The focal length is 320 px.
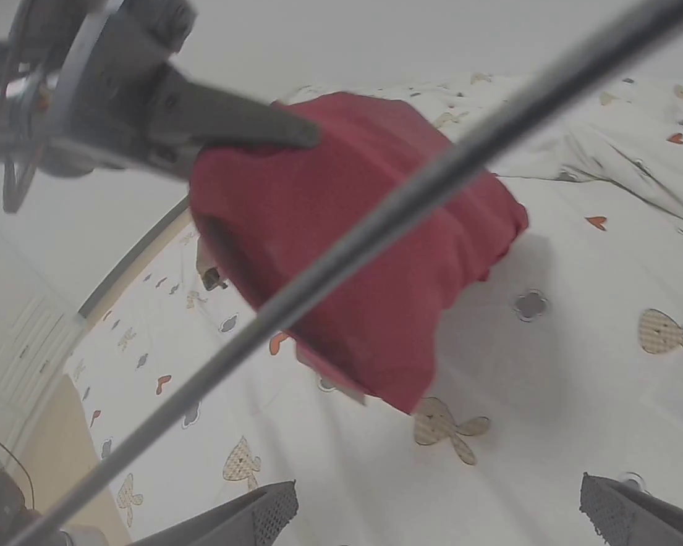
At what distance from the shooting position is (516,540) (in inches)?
6.68

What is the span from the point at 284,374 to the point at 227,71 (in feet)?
6.456

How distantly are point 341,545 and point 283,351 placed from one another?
273 millimetres

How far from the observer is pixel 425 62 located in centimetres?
103.4

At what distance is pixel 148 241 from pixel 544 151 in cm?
318.9

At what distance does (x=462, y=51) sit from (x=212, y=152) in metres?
1.123

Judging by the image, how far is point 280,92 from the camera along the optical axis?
1.616 metres

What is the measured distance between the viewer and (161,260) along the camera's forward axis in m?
1.063

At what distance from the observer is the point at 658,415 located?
17.0 centimetres

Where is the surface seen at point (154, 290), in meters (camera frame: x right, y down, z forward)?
(-0.538, 0.034, 0.908)

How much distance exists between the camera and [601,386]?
0.220m

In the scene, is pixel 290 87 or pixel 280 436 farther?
pixel 290 87

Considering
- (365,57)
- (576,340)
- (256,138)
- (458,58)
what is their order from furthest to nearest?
(365,57) > (458,58) > (576,340) > (256,138)

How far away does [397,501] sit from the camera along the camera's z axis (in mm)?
243

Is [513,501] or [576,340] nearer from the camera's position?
[513,501]

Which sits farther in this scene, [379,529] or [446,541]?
[379,529]

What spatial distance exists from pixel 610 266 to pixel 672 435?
223 millimetres

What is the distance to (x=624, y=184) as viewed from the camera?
0.372 metres

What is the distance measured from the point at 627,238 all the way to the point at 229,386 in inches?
23.76

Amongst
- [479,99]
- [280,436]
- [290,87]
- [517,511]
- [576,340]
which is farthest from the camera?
[290,87]

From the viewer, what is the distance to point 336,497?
27.2 cm

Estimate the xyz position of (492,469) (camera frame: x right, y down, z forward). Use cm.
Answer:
(12.3, 16.9, 22.2)

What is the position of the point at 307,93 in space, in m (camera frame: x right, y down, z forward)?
(-0.169, -0.732, 1.295)
